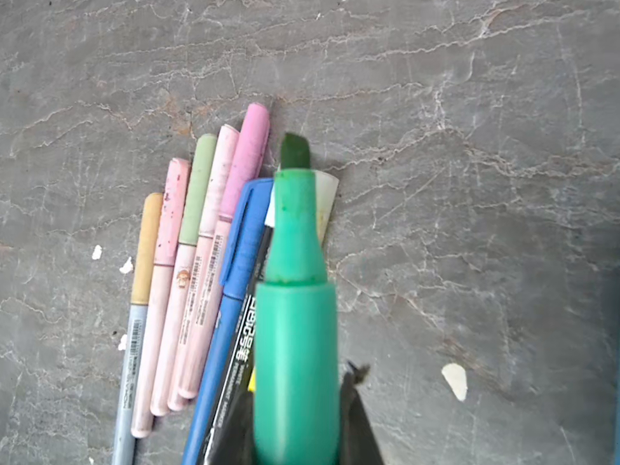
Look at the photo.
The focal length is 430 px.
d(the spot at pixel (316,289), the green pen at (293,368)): 12 mm
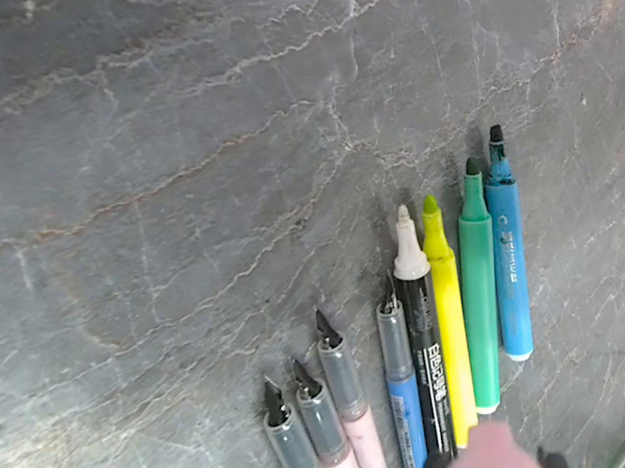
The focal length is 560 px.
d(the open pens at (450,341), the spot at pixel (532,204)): 90 mm
